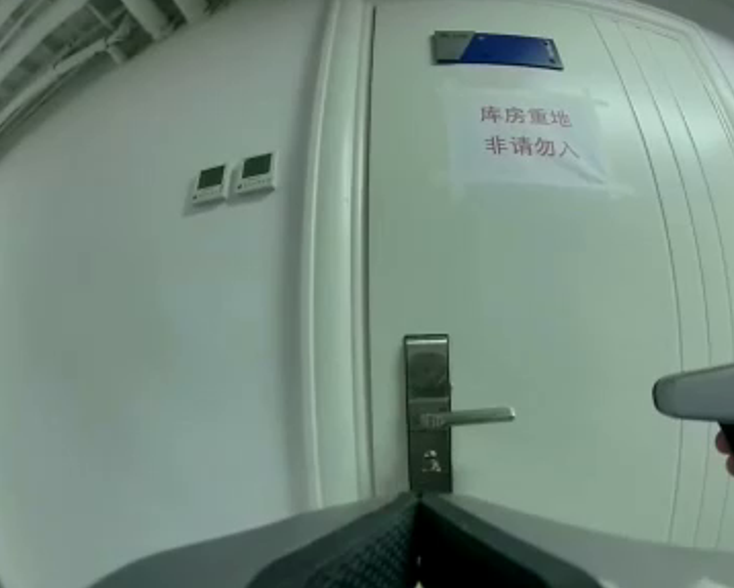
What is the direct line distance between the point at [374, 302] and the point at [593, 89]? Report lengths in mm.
652 mm
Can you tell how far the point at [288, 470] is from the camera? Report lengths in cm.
47.0 cm
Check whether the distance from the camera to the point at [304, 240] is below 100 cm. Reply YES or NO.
YES
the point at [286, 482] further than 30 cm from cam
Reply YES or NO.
YES
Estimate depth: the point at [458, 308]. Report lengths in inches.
18.5 in
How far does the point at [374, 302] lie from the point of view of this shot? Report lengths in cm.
50.0 cm
